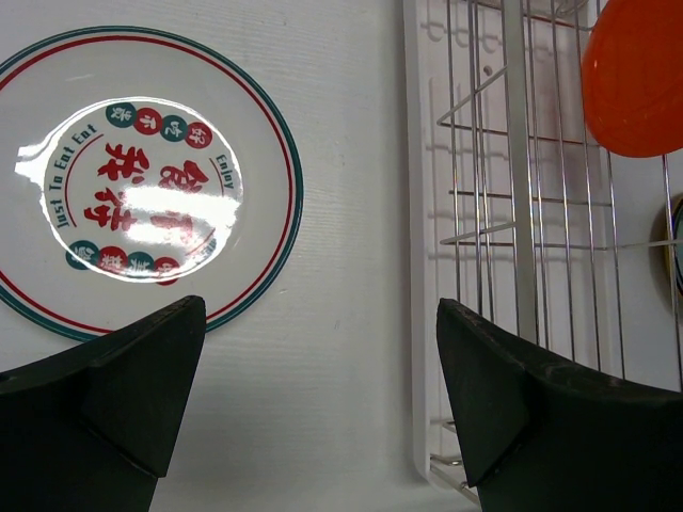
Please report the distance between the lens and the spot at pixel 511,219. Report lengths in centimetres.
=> 36.4 cm.
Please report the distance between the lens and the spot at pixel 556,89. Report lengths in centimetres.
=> 39.6 cm.
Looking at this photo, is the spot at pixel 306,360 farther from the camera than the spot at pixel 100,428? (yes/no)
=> Yes.
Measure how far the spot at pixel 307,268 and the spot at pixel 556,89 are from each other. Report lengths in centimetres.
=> 29.9 cm.
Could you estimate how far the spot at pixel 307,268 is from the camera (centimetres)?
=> 31.5 cm.
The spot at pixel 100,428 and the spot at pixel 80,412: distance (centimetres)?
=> 0.9 cm.
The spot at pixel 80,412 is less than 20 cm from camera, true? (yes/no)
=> Yes.
